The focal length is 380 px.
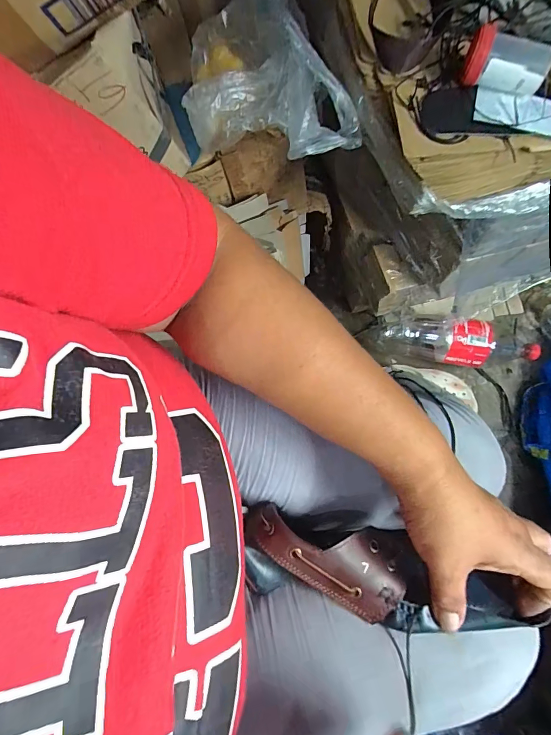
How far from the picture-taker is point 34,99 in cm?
15.4

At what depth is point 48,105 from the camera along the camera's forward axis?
0.159 m

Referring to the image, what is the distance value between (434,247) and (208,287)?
0.419 metres

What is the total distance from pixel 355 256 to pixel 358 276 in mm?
38

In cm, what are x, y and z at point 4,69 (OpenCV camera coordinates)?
(-10.2, -11.2, 14.2)

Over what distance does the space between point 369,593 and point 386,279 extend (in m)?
0.458

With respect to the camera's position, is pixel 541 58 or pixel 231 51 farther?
pixel 231 51

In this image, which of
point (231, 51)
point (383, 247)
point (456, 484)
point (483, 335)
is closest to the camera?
point (456, 484)

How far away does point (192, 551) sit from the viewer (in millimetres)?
190

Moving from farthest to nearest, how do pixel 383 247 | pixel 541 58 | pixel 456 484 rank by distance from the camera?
pixel 383 247 → pixel 541 58 → pixel 456 484

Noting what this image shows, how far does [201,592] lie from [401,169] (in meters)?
0.408

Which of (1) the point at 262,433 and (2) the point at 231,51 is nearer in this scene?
(1) the point at 262,433

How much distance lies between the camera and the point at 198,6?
581mm

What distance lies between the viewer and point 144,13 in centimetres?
50.3

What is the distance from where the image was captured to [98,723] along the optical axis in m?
0.123

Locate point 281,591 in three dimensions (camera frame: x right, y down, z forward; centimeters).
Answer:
(0.5, 17.1, 28.9)

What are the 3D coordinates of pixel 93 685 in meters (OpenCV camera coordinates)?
(-0.060, 0.105, 0.126)

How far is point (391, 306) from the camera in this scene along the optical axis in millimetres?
653

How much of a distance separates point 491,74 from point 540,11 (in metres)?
0.068

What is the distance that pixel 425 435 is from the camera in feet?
0.767

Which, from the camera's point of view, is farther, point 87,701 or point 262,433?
point 262,433

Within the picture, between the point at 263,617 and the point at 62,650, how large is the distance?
19.3 cm

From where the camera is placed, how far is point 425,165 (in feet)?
1.175
